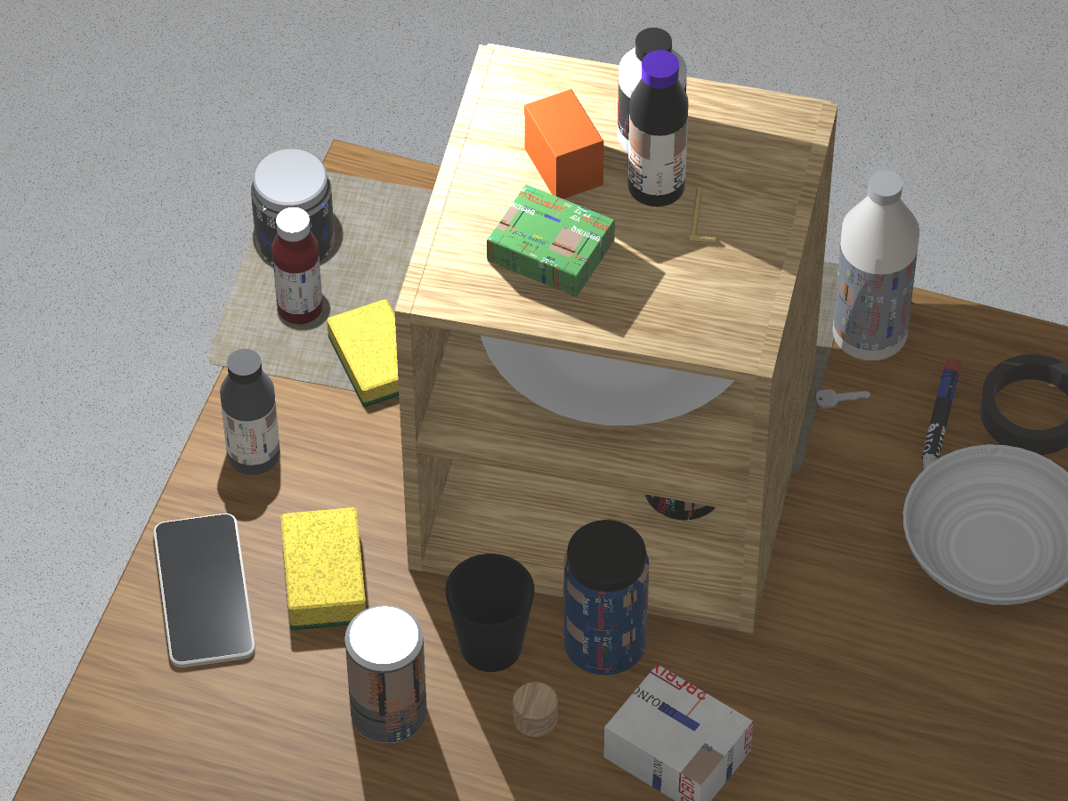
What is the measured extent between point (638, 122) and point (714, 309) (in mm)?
164

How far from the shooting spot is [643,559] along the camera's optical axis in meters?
3.272

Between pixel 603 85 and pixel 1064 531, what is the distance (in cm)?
58.4

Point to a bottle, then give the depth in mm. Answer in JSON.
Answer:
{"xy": [658, 132], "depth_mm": 3135}

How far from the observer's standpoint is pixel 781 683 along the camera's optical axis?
3365 millimetres

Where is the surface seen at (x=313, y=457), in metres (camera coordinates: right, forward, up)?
(-0.200, 3.513, -0.052)

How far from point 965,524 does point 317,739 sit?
614 mm

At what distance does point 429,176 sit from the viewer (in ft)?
12.188

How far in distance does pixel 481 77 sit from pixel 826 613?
1.851ft

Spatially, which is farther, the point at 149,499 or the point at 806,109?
the point at 149,499

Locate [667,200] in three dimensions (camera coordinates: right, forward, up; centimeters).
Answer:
(11.1, 320.6, 16.6)

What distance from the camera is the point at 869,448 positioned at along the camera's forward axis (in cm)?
351.7

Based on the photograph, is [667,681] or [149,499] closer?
[667,681]

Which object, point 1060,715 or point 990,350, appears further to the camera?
point 990,350

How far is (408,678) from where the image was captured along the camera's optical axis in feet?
10.683

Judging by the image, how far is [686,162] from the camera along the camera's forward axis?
10.626 ft

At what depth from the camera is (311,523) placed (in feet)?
11.240

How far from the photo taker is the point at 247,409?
3.425 meters

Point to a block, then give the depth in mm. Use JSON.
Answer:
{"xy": [563, 144], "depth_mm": 3176}
